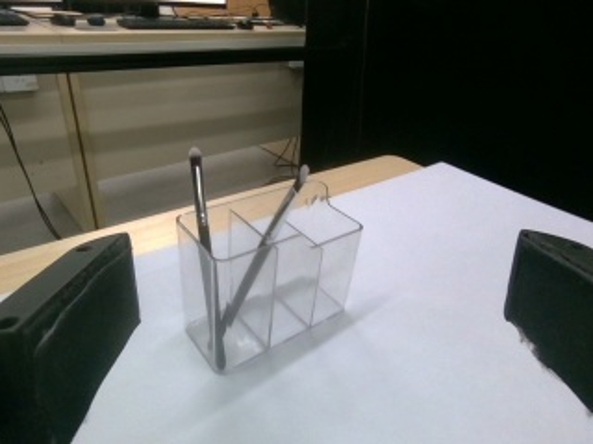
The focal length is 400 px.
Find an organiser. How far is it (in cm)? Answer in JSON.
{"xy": [273, 272], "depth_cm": 26.2}
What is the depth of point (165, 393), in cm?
26.6
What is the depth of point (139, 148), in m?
1.490
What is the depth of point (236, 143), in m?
1.790
